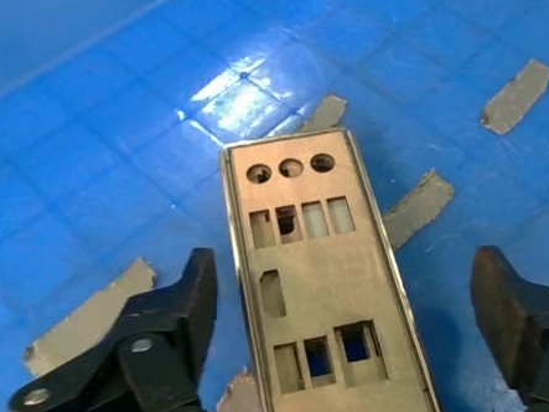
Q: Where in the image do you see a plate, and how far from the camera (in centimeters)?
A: <327, 309>, 17 cm
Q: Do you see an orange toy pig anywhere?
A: No
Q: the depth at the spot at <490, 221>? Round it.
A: 21 cm
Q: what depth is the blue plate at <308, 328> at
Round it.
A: Not found
